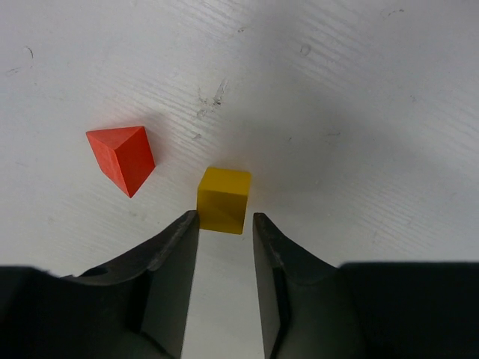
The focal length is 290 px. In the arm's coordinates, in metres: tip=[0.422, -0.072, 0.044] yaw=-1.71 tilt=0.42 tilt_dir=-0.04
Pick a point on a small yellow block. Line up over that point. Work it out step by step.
Small yellow block: at (223, 188)
Where the gripper would land: (225, 217)
Offset right in the image ~ -0.001 m
Offset up in the image ~ 0.016 m
Image right, in the arm's axes = (cos(yaw), sin(yaw)) = (cos(-1.71), sin(-1.71)) = (-0.139, -0.990)
Image up, in the arm's axes = (-sin(yaw), cos(yaw)) = (0.990, -0.139)
Move = offset right * image right + offset up * image up = -0.001 * (-0.139, -0.990) + 0.016 * (0.990, -0.139) = (0.016, -0.001) m
Target = tip + move = (0.422, -0.072) + (0.016, -0.001) = (0.438, -0.073) m
Distance to move = sqrt(0.016**2 + (-0.001)**2) = 0.016 m
Lined up already (within 0.02 m)? 0.016 < 0.02, so yes
